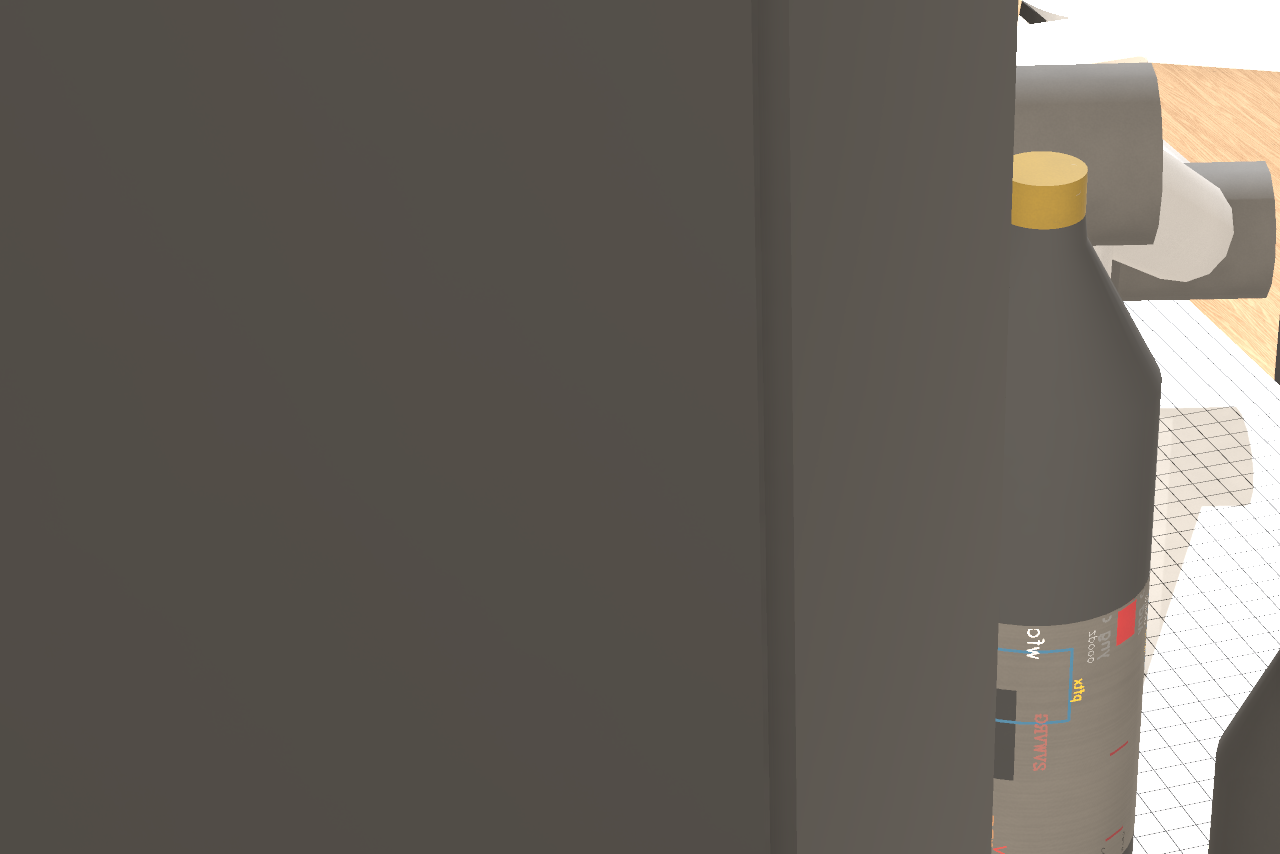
Prompt: I'm trying to figure out if the spot at [1120, 746] or the spot at [1271, 223] is closer to the camera. Which? Reply in plain English.
Response: The spot at [1120, 746], it seems.

Prompt: Tell me by how much the spot at [1108, 837] is farther from the camera than the spot at [740, 830]. Round it. Reply in plain English.
Response: About 29 cm.

Prompt: What is the depth value of the spot at [1062, 773]? Round it. Reply in plain English.
Response: That's 101 cm.

Prompt: Along the viewing direction, how far away is the spot at [71, 611]? Round it. Reply in plain English.
Response: Approximately 83 cm.

Prompt: Tell me how far into the scene the spot at [827, 785] sits, measured from the camera. Round it. Reply in plain English.
Response: I'd estimate 76 cm.

